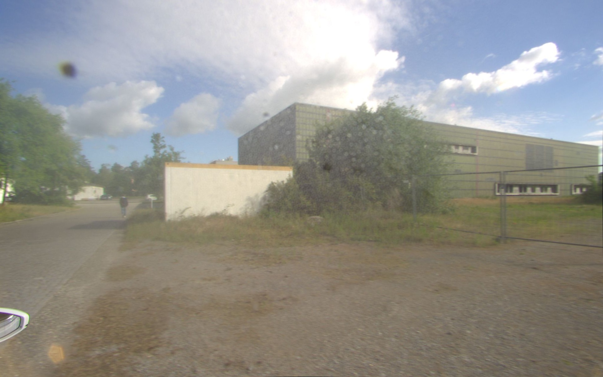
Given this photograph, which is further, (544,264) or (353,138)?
(353,138)

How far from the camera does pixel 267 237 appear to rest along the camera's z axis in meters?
8.58

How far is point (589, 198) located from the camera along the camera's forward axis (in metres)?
35.2

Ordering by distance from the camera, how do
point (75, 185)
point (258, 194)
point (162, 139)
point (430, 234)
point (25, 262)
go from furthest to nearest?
point (162, 139), point (75, 185), point (258, 194), point (430, 234), point (25, 262)

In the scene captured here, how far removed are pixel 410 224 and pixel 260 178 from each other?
25.8ft

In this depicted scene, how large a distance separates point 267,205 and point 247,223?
2.67m

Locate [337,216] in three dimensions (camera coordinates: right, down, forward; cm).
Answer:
(162, 97, 1422)

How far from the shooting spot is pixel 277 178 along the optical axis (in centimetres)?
1573

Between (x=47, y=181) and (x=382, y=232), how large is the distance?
3546 cm

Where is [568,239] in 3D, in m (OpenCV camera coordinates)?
(8.12, 1.33, 9.39)

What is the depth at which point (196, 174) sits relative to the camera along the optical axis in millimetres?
14018

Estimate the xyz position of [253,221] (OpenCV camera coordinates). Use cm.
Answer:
(-203, 110, 1286)

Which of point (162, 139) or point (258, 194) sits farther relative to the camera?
point (162, 139)

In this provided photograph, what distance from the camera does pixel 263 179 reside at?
15418 millimetres

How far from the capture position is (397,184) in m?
17.8

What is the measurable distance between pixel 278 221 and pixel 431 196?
345 inches

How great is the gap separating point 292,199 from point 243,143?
36.5 meters

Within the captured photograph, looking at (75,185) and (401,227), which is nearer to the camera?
(401,227)

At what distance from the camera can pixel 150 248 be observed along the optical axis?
28.1ft

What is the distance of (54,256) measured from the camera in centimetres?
758

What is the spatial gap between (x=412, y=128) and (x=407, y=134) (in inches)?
65.6

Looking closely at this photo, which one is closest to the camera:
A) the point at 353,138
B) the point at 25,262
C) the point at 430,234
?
the point at 25,262

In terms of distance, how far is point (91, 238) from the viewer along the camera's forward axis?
34.4 ft
